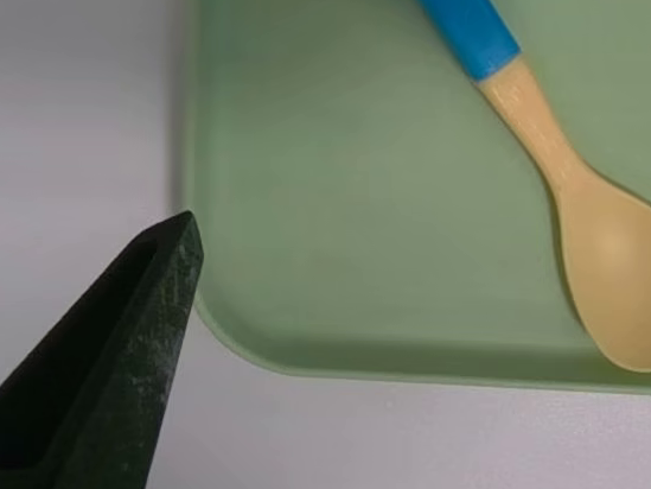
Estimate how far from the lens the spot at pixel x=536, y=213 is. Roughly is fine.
The spot at pixel x=536, y=213 sits about 22 cm away.
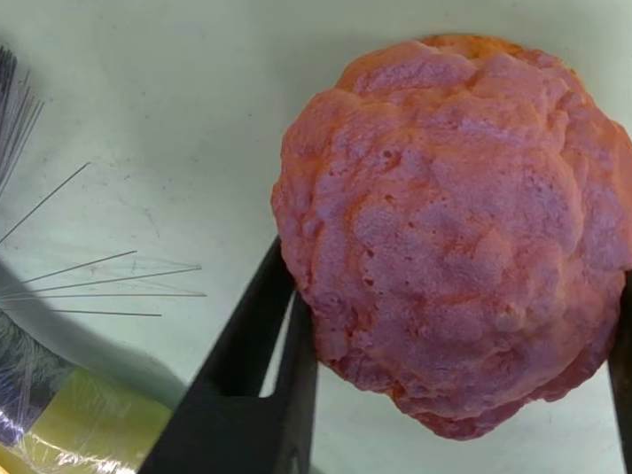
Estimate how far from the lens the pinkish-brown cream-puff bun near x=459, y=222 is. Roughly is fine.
The pinkish-brown cream-puff bun near x=459, y=222 sits about 9 cm away.
